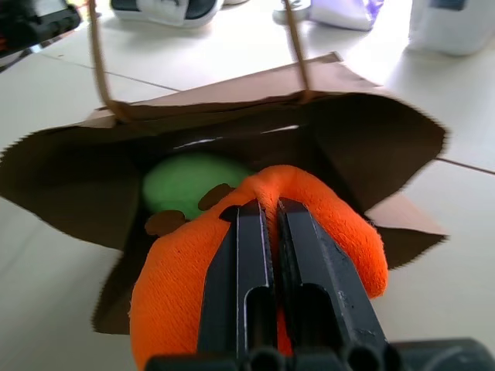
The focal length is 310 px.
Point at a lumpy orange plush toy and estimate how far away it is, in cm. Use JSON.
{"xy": [167, 295], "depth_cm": 8.8}
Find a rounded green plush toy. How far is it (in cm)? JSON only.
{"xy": [175, 185], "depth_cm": 17.9}
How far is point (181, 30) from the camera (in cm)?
48.0
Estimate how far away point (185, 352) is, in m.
0.081
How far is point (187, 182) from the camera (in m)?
0.179
